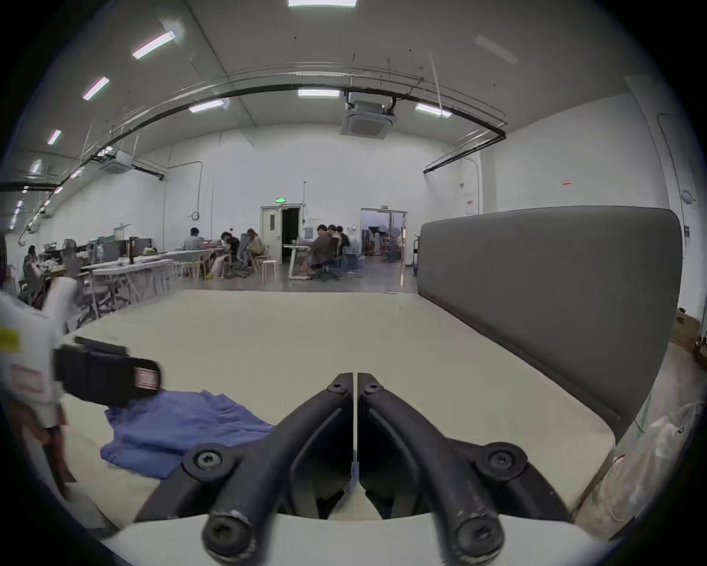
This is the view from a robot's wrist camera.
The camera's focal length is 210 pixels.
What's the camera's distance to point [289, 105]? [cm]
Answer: 486 cm.
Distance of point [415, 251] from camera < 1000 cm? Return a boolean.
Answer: True
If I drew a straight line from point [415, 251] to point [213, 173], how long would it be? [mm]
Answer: 7633 mm.
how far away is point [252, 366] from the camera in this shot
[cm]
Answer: 52 cm.
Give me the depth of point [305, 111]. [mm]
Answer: 5301 mm.
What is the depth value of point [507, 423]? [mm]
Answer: 298 mm.
